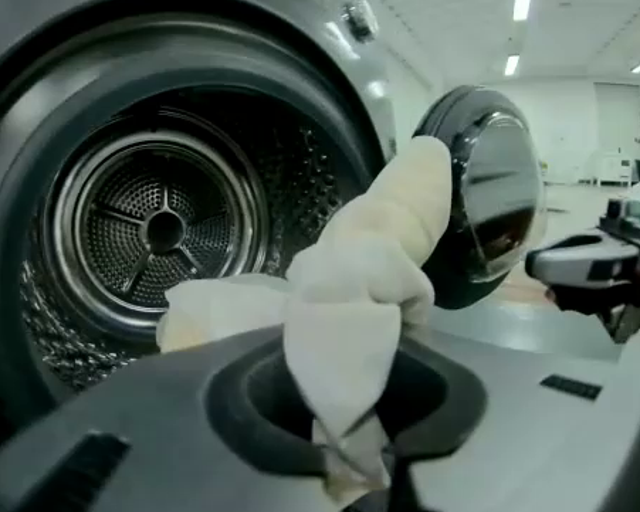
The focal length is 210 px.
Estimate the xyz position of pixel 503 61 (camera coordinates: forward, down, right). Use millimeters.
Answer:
(2286, -3794, 3732)

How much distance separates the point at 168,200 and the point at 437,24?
3.924 meters

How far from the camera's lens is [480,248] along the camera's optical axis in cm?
29.9

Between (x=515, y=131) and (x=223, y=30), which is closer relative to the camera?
(x=223, y=30)

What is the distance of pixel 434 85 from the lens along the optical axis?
3.569 m

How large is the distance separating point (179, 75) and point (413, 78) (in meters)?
4.479

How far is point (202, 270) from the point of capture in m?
0.577

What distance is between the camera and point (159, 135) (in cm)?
40.0

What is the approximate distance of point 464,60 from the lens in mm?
2551

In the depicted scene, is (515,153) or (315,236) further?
(315,236)

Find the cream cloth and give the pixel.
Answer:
(366, 280)

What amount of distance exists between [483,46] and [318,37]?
470.8 centimetres

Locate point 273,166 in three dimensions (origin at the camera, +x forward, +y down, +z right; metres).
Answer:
(0.542, -0.239, -0.131)

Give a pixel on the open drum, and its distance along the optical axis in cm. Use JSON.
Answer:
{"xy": [155, 230], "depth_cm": 46.2}

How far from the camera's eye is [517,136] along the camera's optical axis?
0.274 metres

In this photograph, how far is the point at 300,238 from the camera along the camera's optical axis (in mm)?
595

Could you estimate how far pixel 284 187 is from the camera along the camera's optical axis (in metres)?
0.566

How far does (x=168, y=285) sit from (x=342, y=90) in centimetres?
59.5
